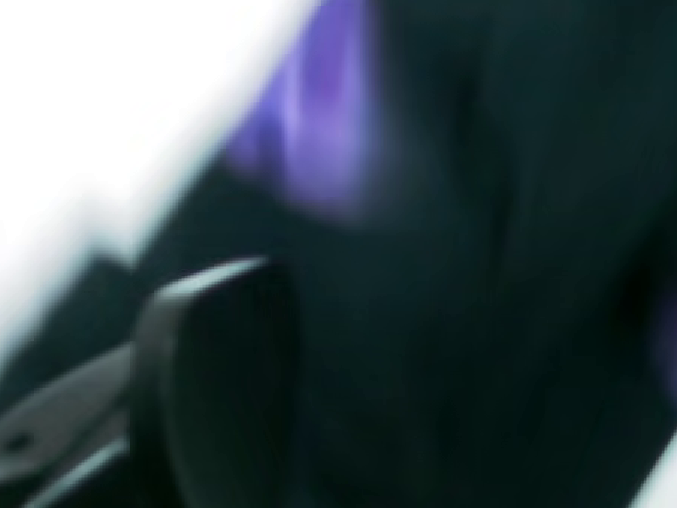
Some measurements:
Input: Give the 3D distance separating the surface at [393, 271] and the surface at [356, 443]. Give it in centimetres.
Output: 4.8 cm
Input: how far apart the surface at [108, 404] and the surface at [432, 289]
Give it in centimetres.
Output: 14.1 cm
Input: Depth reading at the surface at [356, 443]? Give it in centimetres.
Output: 21.7 cm
